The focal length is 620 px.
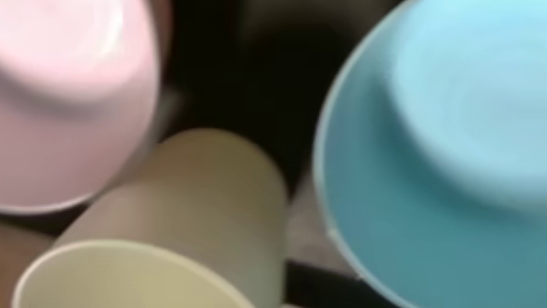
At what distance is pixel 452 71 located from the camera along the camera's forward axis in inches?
7.92

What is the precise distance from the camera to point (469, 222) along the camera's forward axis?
220 mm

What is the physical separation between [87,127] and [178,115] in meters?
0.033

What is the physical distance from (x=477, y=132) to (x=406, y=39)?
43 millimetres

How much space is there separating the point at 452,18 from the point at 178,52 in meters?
0.092

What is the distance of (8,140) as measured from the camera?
0.729 ft

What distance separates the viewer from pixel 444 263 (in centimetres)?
20.8

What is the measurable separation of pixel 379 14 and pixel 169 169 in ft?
0.272

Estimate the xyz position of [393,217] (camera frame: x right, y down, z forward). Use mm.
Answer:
(40, 21, 206)

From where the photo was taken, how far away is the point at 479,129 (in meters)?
0.209

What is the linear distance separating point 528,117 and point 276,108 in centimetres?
8.5

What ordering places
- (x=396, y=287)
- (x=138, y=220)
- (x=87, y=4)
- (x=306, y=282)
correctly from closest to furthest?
(x=138, y=220)
(x=396, y=287)
(x=87, y=4)
(x=306, y=282)

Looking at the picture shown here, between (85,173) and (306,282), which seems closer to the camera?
(85,173)

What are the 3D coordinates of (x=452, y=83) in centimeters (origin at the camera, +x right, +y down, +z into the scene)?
(5.8, -2.3, 20.3)

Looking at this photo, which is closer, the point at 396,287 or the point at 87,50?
the point at 396,287

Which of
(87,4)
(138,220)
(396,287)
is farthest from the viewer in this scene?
(87,4)

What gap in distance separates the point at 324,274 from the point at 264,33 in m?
0.103

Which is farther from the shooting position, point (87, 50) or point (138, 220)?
point (87, 50)

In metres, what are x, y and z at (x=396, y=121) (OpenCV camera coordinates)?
(0.042, -0.011, 0.211)

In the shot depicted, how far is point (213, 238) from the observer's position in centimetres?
16.8

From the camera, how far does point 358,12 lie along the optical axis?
0.200 meters

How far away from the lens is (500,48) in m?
0.195

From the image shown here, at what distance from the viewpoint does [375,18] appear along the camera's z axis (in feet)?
0.656
